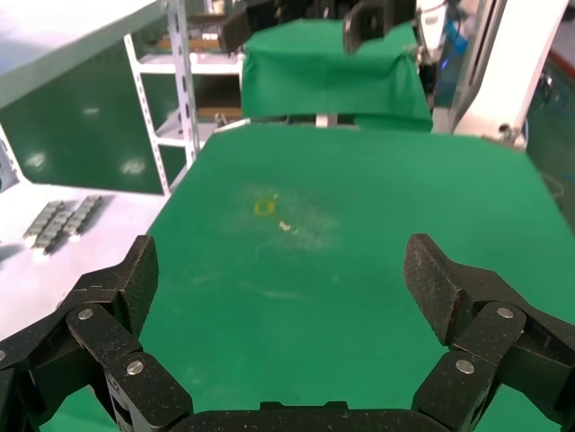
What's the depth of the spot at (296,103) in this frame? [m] ~1.432 m
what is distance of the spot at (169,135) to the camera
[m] ~1.752 m
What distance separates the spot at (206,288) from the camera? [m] ~0.477 m
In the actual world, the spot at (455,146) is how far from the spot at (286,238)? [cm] ~41.3 cm
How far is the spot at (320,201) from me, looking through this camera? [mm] ~625 mm
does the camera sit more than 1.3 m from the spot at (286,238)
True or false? false
